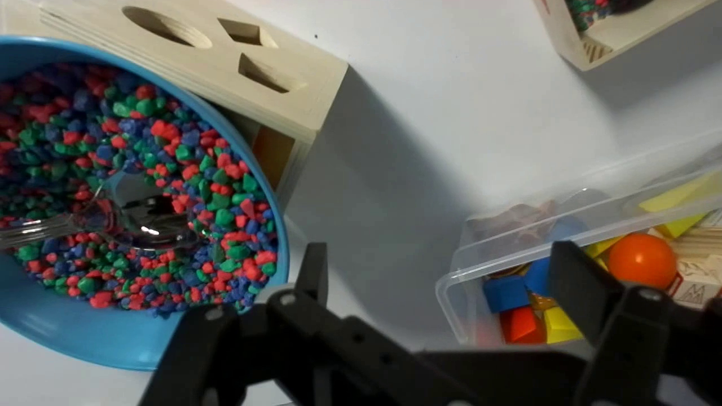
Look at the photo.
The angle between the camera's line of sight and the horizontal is 57°.
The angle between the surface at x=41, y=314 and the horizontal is 56°.
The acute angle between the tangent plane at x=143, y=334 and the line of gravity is 34°.
